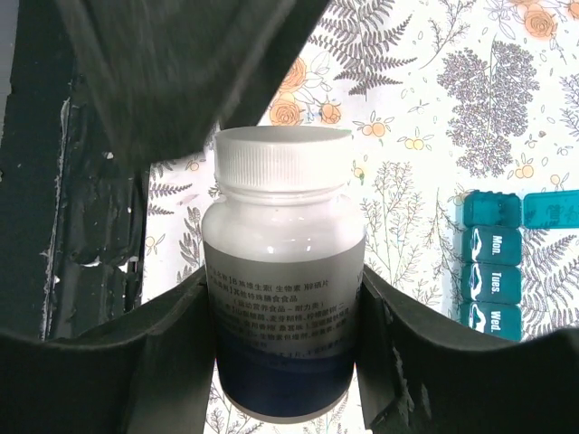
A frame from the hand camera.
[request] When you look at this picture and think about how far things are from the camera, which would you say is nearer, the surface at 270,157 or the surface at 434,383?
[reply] surface at 434,383
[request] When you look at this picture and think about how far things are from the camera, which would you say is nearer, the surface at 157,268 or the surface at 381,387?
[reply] surface at 381,387
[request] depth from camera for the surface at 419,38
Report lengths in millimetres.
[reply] 320
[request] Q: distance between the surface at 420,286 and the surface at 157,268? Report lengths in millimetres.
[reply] 214
